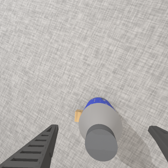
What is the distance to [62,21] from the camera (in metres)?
0.262

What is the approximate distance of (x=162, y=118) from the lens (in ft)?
0.752

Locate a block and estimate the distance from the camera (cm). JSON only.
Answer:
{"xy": [77, 115], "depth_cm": 22.9}

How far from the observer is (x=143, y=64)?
0.236 metres

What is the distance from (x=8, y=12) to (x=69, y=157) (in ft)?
1.482

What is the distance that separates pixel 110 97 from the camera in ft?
0.797

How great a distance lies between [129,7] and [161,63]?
0.482ft

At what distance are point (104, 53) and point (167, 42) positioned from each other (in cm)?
12.9

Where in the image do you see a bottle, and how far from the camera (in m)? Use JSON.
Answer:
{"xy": [100, 133], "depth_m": 0.096}

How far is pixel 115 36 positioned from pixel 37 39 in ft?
0.676

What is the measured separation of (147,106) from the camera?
0.233 metres

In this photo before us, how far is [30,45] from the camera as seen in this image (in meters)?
0.273

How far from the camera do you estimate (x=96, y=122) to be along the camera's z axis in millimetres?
116

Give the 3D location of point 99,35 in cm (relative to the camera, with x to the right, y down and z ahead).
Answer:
(3.6, -11.9, 24.9)

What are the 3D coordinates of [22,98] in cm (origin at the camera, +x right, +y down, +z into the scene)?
(-17.9, 4.1, 27.3)

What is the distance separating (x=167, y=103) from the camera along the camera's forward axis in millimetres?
229
